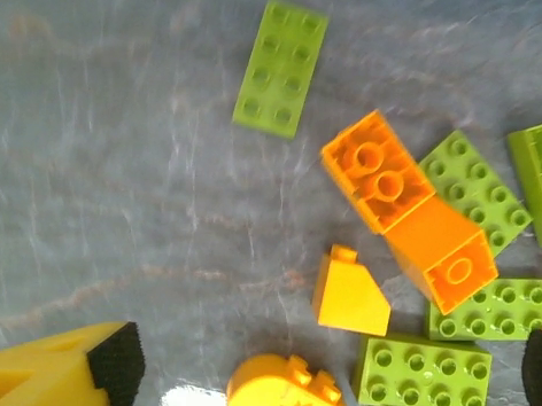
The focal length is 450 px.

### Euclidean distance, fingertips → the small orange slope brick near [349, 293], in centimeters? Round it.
11

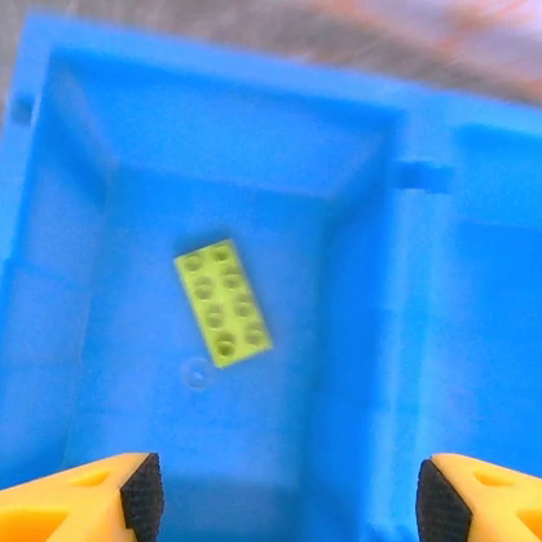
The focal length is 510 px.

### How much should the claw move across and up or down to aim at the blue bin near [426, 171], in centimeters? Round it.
right 5, up 3

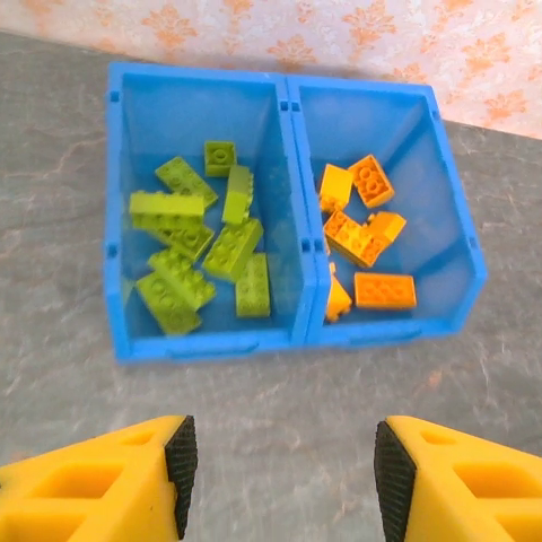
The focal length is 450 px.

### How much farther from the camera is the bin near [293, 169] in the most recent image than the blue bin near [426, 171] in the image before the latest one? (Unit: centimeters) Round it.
17

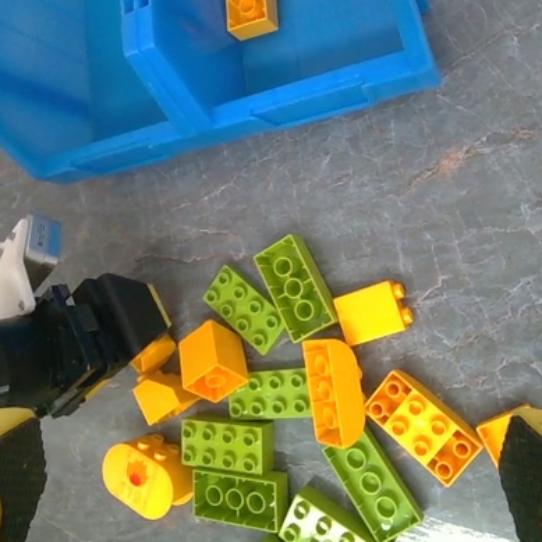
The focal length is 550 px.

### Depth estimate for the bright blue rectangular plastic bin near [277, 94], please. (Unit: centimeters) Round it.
33

